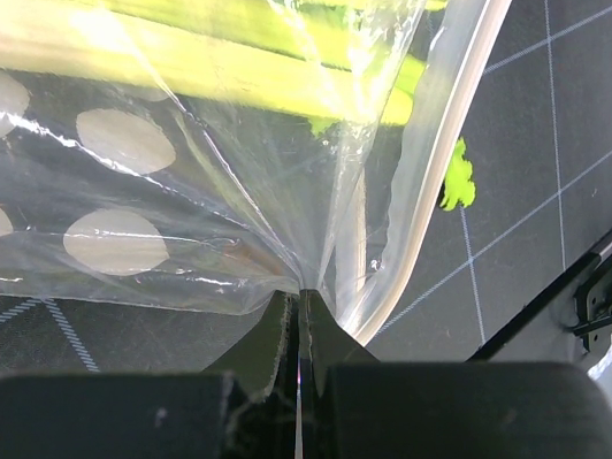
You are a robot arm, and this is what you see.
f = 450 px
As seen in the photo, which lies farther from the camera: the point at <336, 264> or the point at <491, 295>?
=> Checking the point at <336, 264> against the point at <491, 295>, the farther from the camera turns out to be the point at <491, 295>.
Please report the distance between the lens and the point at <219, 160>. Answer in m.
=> The range from the camera to the point at <219, 160> is 0.165 m.
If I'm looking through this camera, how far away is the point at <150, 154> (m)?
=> Seen from the camera, the point at <150, 154> lies at a depth of 0.156 m.
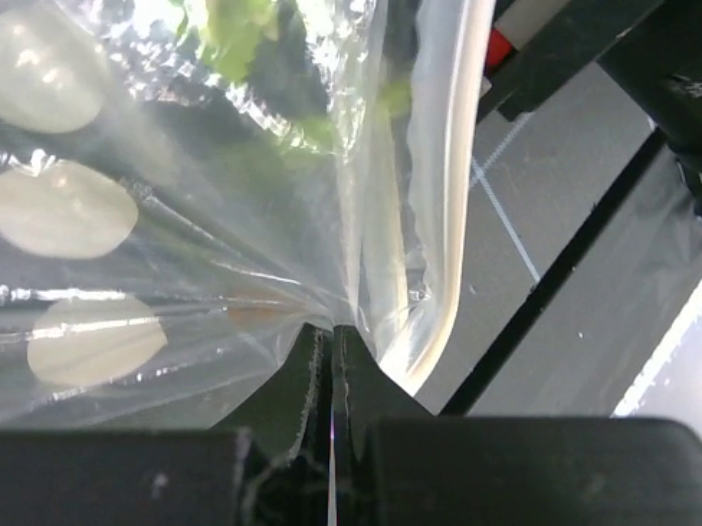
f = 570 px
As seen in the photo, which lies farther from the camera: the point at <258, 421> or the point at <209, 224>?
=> Checking the point at <258, 421> against the point at <209, 224>, the farther from the camera turns out to be the point at <209, 224>.
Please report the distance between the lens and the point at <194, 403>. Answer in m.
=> The range from the camera to the point at <194, 403> is 0.177 m.
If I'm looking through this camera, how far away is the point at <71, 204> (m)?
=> Seen from the camera, the point at <71, 204> lies at a depth of 0.139 m.
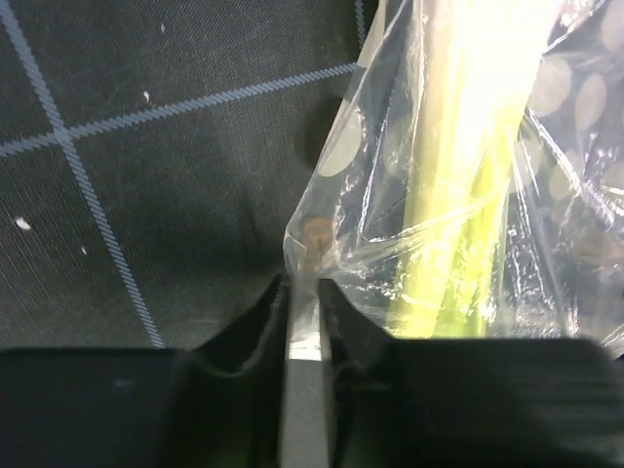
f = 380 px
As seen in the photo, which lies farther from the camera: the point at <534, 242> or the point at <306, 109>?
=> Checking the point at <534, 242> against the point at <306, 109>, the farther from the camera turns out to be the point at <534, 242>.
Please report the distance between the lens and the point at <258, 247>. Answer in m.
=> The range from the camera to the point at <258, 247> is 0.148 m.
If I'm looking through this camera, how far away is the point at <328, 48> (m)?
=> Seen from the camera, the point at <328, 48> lies at a depth of 0.135 m.
